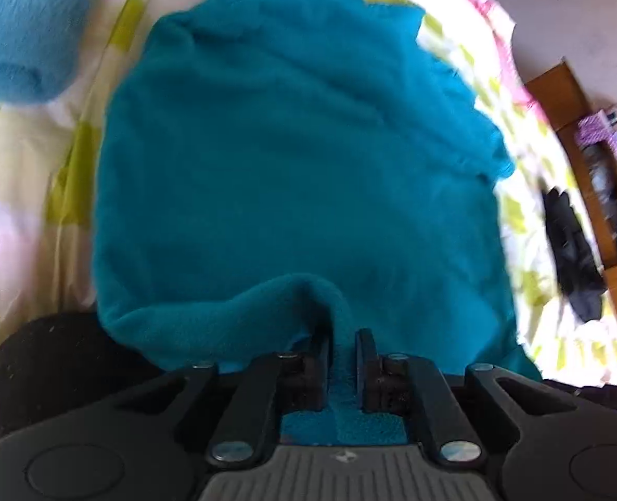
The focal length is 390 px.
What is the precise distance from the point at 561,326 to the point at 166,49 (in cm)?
63.3

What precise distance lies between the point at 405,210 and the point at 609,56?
2247 millimetres

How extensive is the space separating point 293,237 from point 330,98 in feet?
0.441

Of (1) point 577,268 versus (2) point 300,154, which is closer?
(2) point 300,154

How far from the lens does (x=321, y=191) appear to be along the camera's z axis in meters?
0.264

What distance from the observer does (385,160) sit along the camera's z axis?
1.038 ft

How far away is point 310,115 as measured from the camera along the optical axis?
0.278m

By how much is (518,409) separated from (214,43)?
281mm

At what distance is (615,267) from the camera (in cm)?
95.9

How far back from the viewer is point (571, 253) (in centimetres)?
55.5

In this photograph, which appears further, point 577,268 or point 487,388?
point 577,268

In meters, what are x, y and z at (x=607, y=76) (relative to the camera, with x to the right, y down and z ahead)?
(1.612, -0.967, 1.494)

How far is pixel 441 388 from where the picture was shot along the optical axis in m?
0.081

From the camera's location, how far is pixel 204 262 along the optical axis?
0.201 metres

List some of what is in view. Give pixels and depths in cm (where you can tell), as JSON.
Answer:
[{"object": "black garment", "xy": [571, 249], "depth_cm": 55.5}, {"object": "green-and-white checked bed sheet", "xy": [4, 196]}, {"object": "teal fleece garment", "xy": [290, 144], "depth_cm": 26.0}]

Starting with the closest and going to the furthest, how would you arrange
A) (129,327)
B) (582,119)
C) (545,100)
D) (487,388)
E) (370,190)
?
1. (487,388)
2. (129,327)
3. (370,190)
4. (582,119)
5. (545,100)

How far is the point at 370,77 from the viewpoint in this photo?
32.4cm

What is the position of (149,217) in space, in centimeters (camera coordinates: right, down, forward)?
(-8.4, -1.7, 19.3)
